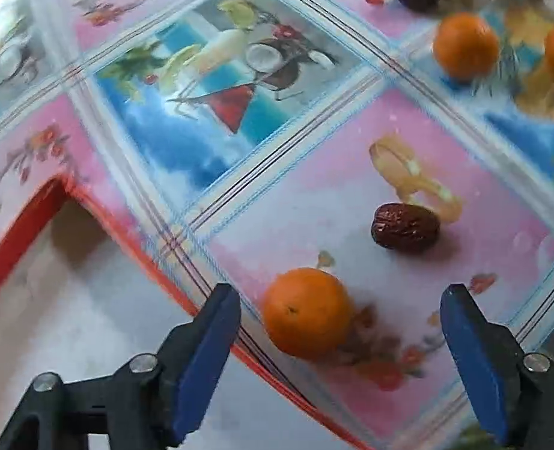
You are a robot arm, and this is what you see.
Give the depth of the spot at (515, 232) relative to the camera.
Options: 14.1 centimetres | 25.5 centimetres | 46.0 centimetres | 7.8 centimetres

14.1 centimetres

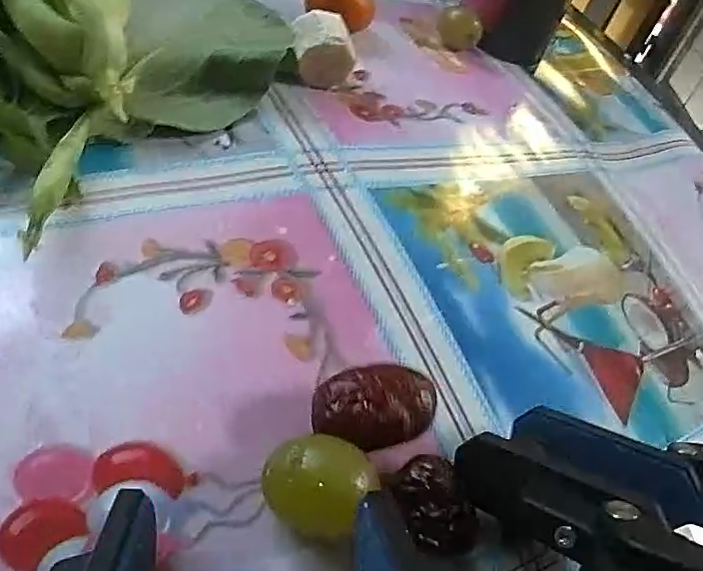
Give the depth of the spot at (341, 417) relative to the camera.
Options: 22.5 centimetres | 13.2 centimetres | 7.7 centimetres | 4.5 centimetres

13.2 centimetres

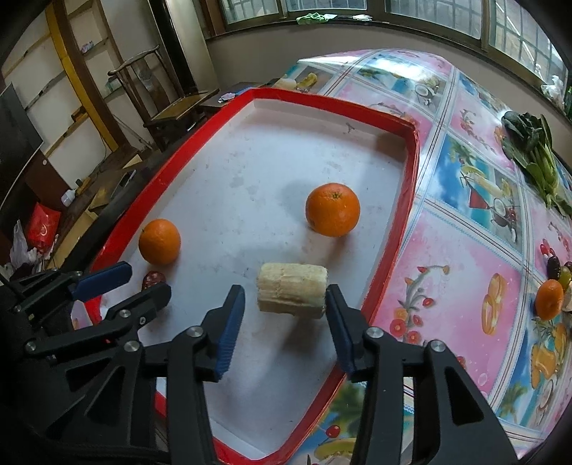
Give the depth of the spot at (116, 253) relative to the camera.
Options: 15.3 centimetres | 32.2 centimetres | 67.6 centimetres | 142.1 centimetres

15.3 centimetres

